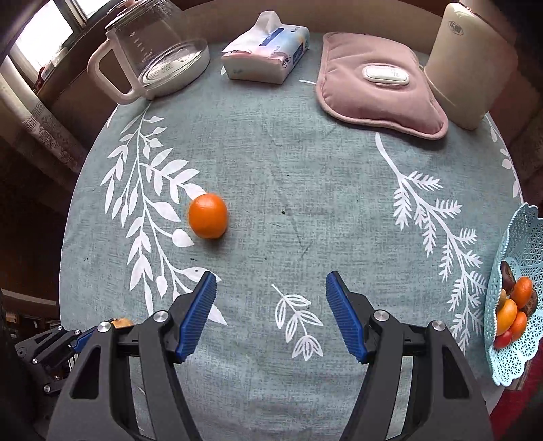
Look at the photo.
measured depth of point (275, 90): 24cm
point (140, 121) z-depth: 27cm
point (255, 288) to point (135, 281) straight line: 14cm
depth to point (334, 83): 20cm
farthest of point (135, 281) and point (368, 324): point (135, 281)
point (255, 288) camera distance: 18cm
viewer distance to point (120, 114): 29cm
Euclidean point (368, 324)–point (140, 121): 38cm
